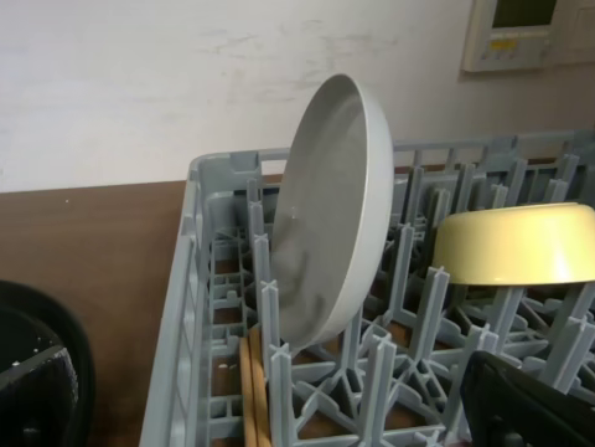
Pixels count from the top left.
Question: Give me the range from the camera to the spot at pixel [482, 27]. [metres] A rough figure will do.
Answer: The camera is 0.57 metres from the spot at pixel [482, 27].

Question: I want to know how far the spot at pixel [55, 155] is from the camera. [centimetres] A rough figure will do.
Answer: It's 56 centimetres away.

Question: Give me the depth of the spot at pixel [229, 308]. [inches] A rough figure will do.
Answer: It's 14 inches away.

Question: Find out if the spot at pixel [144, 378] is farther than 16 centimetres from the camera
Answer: yes

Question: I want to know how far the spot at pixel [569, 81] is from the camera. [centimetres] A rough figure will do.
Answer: 64 centimetres, roughly.

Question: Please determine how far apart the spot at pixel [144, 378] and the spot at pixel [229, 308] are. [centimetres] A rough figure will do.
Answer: The distance is about 9 centimetres.

